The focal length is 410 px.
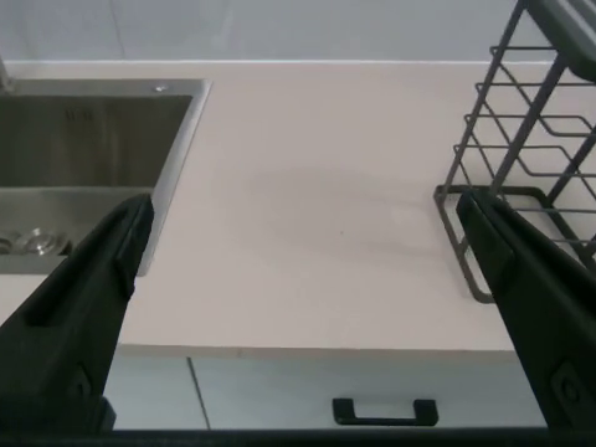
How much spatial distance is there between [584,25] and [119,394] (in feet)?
1.596

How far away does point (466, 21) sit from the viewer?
0.737 meters

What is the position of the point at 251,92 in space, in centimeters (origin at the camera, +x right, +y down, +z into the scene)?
(-7.5, -20.9, 64.9)

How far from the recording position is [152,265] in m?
0.371

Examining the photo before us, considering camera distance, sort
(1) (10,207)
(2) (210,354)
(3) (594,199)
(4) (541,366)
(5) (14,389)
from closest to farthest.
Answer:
(5) (14,389), (4) (541,366), (2) (210,354), (3) (594,199), (1) (10,207)

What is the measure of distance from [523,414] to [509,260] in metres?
0.429

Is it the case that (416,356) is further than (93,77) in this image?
No

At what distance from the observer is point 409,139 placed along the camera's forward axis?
21.91 inches

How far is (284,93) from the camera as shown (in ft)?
2.129

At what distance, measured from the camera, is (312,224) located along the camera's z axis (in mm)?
422

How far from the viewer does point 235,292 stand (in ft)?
1.156

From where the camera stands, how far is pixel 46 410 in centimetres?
6.3

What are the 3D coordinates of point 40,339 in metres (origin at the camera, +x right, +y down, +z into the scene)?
(-0.047, 0.021, 0.072)

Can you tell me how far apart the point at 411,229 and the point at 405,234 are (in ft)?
0.034

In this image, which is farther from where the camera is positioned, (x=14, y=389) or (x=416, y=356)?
(x=416, y=356)

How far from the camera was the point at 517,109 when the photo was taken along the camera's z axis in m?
0.643

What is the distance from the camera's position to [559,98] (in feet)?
2.234

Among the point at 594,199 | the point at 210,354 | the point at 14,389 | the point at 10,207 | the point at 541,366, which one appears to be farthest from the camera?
the point at 10,207

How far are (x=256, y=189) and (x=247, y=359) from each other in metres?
0.193

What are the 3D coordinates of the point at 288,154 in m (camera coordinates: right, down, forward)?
(-0.012, -0.087, 0.516)

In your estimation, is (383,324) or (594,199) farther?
(594,199)

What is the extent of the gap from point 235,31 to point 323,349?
605 millimetres

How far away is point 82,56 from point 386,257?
67.0cm
